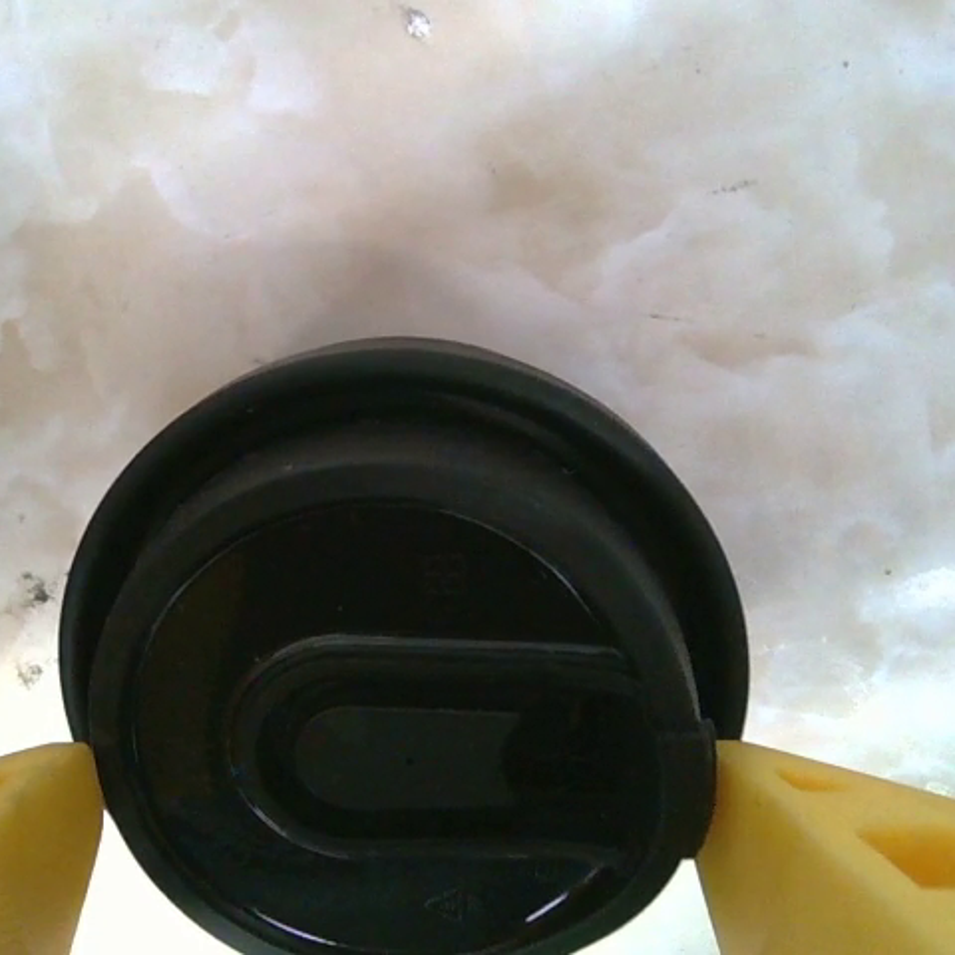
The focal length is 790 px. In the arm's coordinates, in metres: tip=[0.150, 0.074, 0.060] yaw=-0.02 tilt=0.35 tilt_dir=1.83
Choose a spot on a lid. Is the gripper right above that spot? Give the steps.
Lid: pixel (400, 657)
Spot straight below the gripper: (395, 781)
Error right in the picture: about 0.002 m
Error up in the picture: about 0.019 m
Picture right, in the arm's axes = (cos(yaw), sin(yaw)) = (cos(-0.02), sin(-0.02)) = (1.000, -0.020)
Picture up, in the arm's axes = (-sin(yaw), cos(yaw)) = (0.020, 1.000)
Move = error right * picture right + error up * picture up = 0.002 * (1.000, -0.020) + 0.019 * (0.020, 1.000) = (0.002, 0.019) m
Target = tip + move = (0.150, 0.074) + (0.002, 0.019) = (0.152, 0.093) m
Length of the move = sqrt(0.002^2 + 0.019^2) = 0.019 m
Lined up (within 0.02 m)? 0.019 < 0.02, so yes
